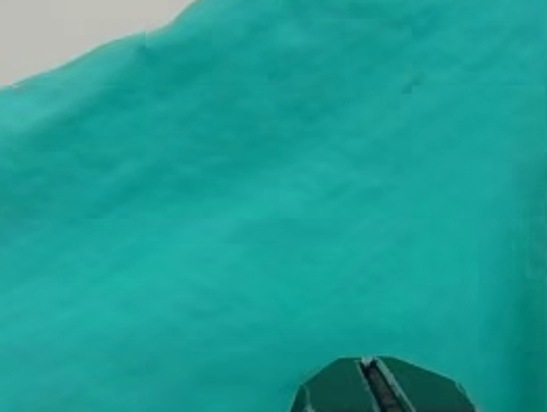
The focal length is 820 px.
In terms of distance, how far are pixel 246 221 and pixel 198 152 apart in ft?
0.04

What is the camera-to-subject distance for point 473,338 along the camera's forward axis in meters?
0.10

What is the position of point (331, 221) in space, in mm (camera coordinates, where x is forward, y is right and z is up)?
(114, 8, -2)

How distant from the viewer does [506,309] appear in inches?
4.09

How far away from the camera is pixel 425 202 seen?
116 millimetres

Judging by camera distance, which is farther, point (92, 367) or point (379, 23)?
point (379, 23)

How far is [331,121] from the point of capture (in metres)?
0.12

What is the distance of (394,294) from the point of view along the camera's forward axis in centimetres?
10.6

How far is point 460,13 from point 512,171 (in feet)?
0.11

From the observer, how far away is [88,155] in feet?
0.39

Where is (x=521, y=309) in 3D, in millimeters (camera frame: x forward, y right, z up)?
(104, 32, -13)

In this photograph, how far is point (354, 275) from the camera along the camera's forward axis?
0.11 metres

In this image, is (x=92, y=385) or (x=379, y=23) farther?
(x=379, y=23)

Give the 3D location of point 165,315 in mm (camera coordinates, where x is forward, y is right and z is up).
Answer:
(103, -14, -14)

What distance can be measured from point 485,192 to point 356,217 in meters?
0.02

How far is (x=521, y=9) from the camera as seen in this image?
0.461ft

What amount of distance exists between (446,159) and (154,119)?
0.04 m

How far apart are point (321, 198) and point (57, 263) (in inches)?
1.48

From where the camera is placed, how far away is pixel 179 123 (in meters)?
0.12
